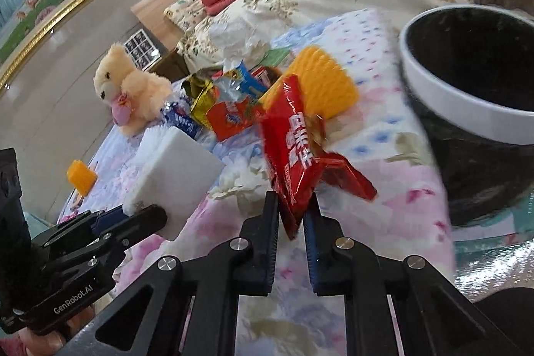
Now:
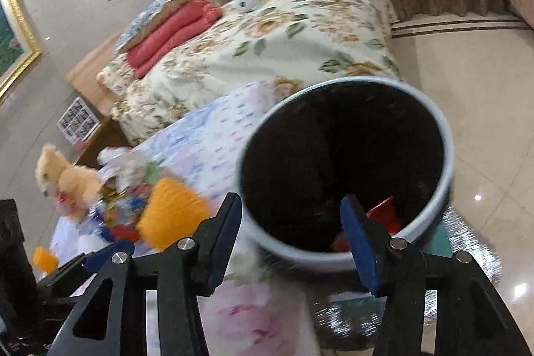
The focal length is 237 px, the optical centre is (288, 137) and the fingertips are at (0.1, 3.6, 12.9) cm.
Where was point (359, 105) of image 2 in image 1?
[491, 31]
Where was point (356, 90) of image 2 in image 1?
[491, 18]
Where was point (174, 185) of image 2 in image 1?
[324, 55]
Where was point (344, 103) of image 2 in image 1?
[479, 27]
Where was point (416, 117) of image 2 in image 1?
out of view
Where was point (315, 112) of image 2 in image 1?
[454, 30]
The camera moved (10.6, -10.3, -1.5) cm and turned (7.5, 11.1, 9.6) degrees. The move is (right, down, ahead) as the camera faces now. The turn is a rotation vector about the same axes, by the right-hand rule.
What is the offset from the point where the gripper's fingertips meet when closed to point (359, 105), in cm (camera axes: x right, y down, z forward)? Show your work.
Match in image 1: (491, 31)
Lens distortion: too large to triangulate
Estimated depth ≈ 26.9 cm
Right of the camera ≈ 8.4 cm
Down from the camera ≈ -3.8 cm
From the fingertips = (right, down, depth) - fingertips = (8.4, -3.8, 26.9) - (0.1, 3.6, 12.9) = (8.3, -7.4, 14.0) cm
Would closing now pinch that exact spot? no
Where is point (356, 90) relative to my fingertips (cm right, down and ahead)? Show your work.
Match in image 1: (491, 18)
Lens distortion: too large to triangulate
Estimated depth ≈ 26.1 cm
Right of the camera ≈ 7.9 cm
Down from the camera ≈ -5.4 cm
From the fingertips = (right, down, depth) - fingertips = (7.9, -5.4, 26.1) - (0.1, 3.6, 12.9) = (7.8, -9.0, 13.2) cm
Would closing now pinch that exact spot? no
